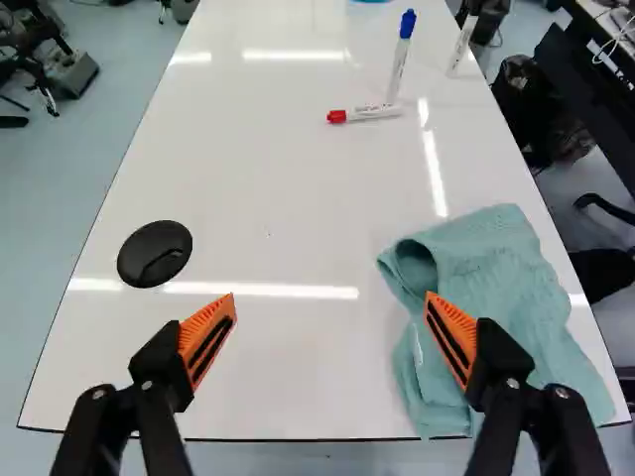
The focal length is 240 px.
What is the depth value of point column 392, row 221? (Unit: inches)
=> 12.1 inches
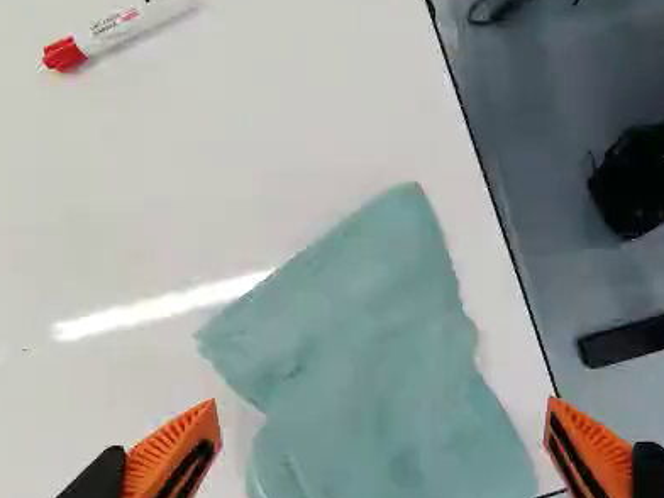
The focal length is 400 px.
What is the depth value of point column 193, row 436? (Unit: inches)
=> 6.0 inches
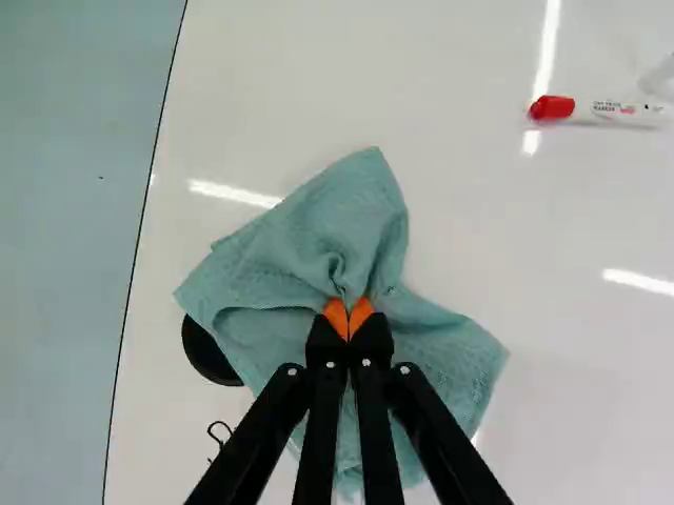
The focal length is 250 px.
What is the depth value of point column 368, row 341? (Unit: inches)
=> 5.5 inches
